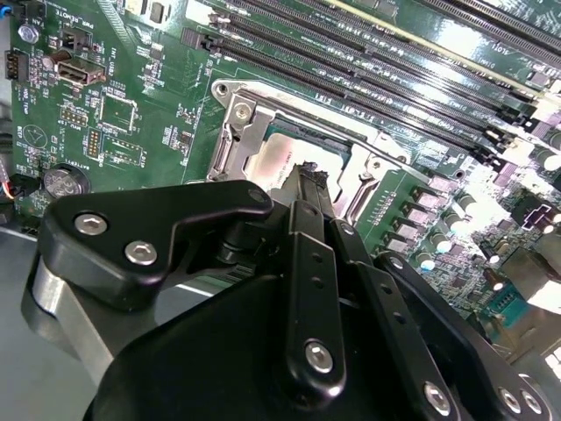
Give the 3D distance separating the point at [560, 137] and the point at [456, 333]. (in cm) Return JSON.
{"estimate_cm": 12.7}
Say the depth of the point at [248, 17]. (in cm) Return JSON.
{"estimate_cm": 14.2}
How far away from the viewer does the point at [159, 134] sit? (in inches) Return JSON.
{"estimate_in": 6.8}
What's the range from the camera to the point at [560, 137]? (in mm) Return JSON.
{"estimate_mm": 162}
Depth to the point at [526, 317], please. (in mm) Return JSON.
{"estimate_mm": 205}
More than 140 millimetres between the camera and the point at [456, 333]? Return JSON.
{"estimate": false}
